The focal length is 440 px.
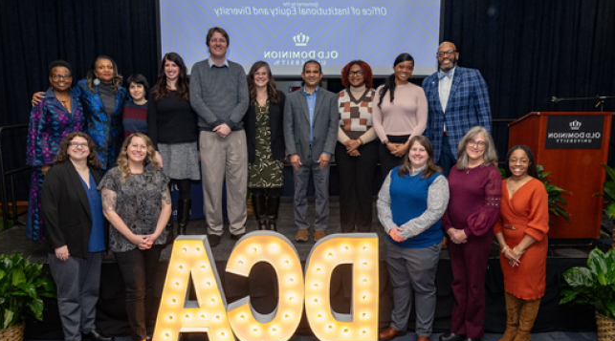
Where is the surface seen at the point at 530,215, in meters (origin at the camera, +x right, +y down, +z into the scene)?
(1.26, 0.26, 2.53)

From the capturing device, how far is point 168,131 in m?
3.11

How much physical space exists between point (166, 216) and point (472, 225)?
1.75 m

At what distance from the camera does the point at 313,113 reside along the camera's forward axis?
3235 millimetres

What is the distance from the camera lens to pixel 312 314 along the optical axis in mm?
2646

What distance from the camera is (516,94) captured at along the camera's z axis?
583 cm

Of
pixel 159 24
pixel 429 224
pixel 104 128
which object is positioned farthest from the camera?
pixel 159 24

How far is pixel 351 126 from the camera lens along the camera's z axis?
325 centimetres

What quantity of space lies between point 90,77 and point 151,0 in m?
2.63

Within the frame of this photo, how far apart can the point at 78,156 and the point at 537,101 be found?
5.51 metres

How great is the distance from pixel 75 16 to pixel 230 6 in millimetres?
2090

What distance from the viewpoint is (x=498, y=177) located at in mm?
2488

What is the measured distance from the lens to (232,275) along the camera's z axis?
2.87 m

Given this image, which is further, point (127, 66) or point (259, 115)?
point (127, 66)

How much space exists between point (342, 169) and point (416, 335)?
1.25m

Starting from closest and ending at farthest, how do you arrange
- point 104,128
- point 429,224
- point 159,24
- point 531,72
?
point 429,224
point 104,128
point 159,24
point 531,72

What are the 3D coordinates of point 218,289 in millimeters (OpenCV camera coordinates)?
(-525, 707, 2586)

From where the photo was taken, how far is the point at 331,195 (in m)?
5.69

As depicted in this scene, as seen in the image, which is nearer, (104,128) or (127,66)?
(104,128)

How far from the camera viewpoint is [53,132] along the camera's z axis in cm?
301

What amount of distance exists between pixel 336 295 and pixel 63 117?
86.6 inches

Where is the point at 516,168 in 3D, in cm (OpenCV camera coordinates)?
(120, -1, 258)
